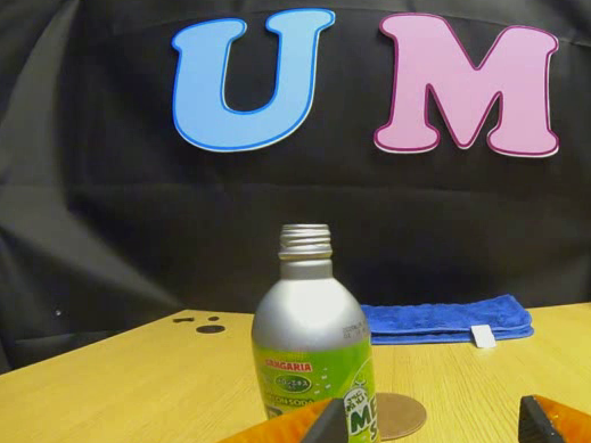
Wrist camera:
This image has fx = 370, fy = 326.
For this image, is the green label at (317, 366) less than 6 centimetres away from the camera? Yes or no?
no
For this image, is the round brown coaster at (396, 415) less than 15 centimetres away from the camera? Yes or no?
no
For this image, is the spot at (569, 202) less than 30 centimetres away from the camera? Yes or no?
no
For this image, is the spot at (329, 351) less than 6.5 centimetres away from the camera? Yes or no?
no
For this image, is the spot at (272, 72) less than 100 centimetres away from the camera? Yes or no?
yes
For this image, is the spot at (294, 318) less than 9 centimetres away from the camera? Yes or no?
no
